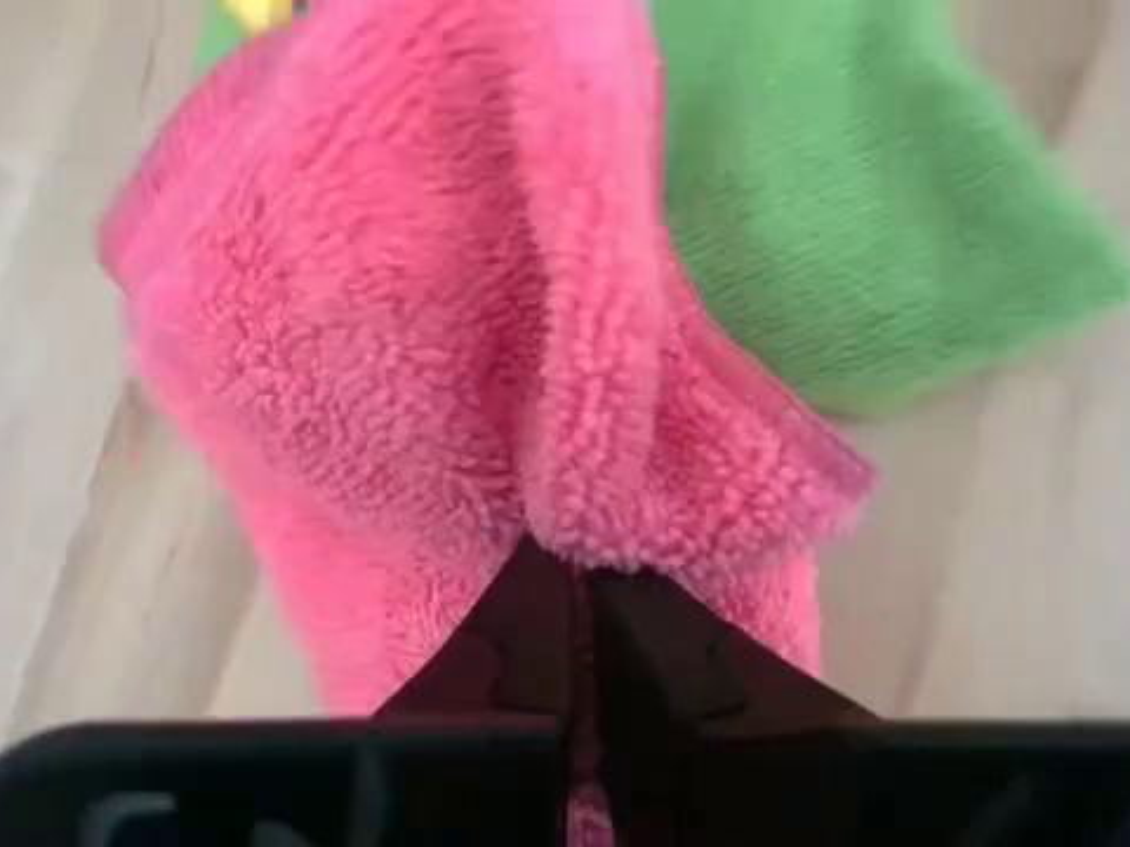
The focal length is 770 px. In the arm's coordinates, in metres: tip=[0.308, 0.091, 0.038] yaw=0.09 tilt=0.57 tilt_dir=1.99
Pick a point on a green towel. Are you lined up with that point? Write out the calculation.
Green towel: pixel (891, 243)
Going straight down, the gripper lands at: (610, 560)
Error right in the picture ~ 0.053 m
Error up in the picture ~ 0.057 m
Picture right, in the arm's axes = (cos(yaw), sin(yaw)) = (cos(0.09), sin(0.09)) = (0.996, 0.090)
Picture up, in the arm's axes = (-sin(yaw), cos(yaw)) = (-0.090, 0.996)
Move = error right * picture right + error up * picture up = 0.053 * (0.996, 0.090) + 0.057 * (-0.090, 0.996) = (0.048, 0.062) m
Goal = tip + move = (0.308, 0.091) + (0.048, 0.062) = (0.356, 0.153) m
Length of the move = sqrt(0.048**2 + 0.062**2) = 0.078 m
Lined up (within 0.02 m)? 0.078 >= 0.02, so no
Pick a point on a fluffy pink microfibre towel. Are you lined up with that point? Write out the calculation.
Fluffy pink microfibre towel: pixel (448, 375)
Going straight down, the gripper lands at: (610, 560)
Error right in the picture ~ -0.016 m
Error up in the picture ~ 0.024 m
Picture right, in the arm's axes = (cos(yaw), sin(yaw)) = (cos(0.09), sin(0.09)) = (0.996, 0.090)
Picture up, in the arm's axes = (-sin(yaw), cos(yaw)) = (-0.090, 0.996)
Move = error right * picture right + error up * picture up = -0.016 * (0.996, 0.090) + 0.024 * (-0.090, 0.996) = (-0.018, 0.022) m
Goal = tip + move = (0.308, 0.091) + (-0.018, 0.022) = (0.290, 0.113) m
Length of the move = sqrt((-0.018)**2 + 0.022**2) = 0.028 m
Lined up (within 0.02 m)? 0.028 >= 0.02, so no
